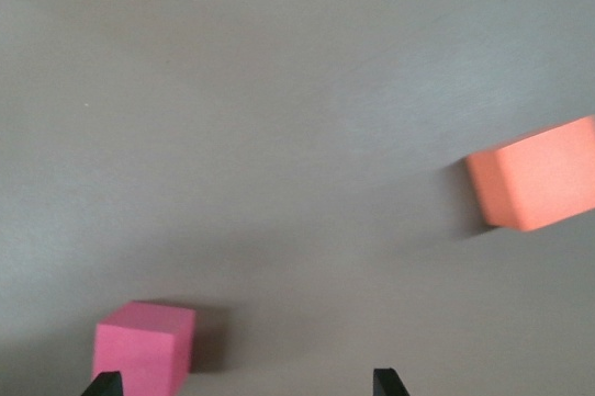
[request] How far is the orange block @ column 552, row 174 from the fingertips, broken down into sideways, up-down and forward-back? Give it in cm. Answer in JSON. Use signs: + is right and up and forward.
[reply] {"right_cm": 19.4, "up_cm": 7.6, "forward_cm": 12.4}
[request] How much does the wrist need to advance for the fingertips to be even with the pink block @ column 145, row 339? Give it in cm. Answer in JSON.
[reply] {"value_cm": 14.5}
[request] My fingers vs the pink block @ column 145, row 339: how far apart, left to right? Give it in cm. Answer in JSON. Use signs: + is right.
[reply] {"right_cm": -8.6}
